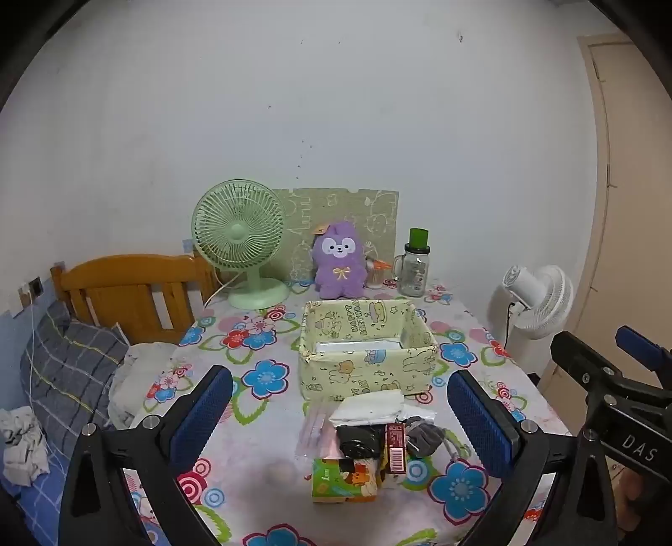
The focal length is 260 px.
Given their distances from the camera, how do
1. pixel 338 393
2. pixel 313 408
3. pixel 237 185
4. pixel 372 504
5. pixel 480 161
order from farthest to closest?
pixel 480 161 → pixel 237 185 → pixel 338 393 → pixel 313 408 → pixel 372 504

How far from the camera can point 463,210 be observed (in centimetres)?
75.8

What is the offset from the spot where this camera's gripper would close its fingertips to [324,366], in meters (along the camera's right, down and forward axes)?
(-0.018, 0.062, 0.202)

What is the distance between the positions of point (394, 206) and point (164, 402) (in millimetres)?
760

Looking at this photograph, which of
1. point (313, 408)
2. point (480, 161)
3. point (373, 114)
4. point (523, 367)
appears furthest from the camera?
point (523, 367)

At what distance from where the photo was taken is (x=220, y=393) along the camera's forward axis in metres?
0.095

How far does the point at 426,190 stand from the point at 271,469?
0.794 metres

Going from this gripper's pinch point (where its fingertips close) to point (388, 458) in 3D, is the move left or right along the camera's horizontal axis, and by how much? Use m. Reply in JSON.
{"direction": "right", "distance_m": 0.054}

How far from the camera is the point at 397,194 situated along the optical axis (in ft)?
2.382

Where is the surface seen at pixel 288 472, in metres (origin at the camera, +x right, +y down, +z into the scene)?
(-0.062, 0.221, 0.259)

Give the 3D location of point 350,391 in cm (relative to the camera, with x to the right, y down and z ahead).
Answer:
(1.7, 14.3, 36.0)

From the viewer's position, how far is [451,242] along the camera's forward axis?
80.3 cm

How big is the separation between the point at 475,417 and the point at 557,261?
1259 mm

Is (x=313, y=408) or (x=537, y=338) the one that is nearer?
(x=313, y=408)

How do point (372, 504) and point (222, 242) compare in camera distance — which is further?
point (222, 242)

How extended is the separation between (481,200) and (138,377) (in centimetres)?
114.6

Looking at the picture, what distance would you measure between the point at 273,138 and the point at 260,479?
2.531 feet

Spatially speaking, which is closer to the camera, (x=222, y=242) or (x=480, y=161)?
(x=222, y=242)

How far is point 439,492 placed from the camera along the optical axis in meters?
0.223

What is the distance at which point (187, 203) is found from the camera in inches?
26.23

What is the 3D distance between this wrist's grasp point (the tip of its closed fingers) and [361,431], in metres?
0.187

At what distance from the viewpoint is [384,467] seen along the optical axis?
0.769 feet

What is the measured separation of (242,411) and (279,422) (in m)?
0.062

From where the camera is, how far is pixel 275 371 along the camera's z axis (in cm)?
43.3

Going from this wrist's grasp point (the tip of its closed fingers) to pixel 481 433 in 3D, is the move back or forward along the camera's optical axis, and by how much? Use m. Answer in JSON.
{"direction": "back", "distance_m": 0.058}

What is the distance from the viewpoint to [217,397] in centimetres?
9.3

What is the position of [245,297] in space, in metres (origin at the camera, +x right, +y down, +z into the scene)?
(-0.246, 0.010, 0.656)
